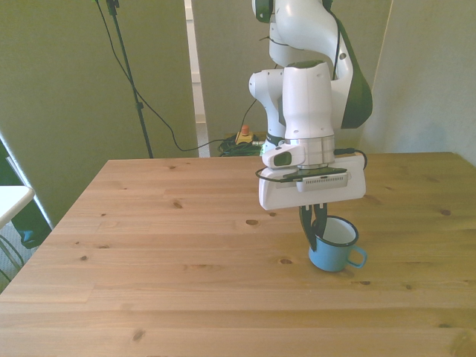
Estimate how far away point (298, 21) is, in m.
0.62
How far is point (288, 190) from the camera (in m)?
0.53
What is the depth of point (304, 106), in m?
0.48
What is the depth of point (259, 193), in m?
0.54
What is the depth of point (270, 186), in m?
0.52
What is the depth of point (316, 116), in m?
0.48
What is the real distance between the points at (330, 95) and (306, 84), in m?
0.05
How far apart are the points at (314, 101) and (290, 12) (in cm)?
27.2
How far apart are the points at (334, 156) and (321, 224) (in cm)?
13.3
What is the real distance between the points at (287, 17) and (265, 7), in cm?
16.9
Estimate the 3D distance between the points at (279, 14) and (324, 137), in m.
0.33
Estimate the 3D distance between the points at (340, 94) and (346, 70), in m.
0.07
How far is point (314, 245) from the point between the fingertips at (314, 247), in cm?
1.5
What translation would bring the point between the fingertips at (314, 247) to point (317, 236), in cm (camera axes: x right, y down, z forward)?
0.1, -2.5, -1.7
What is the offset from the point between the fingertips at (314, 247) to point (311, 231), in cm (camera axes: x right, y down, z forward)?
-1.2, -3.4, -2.0
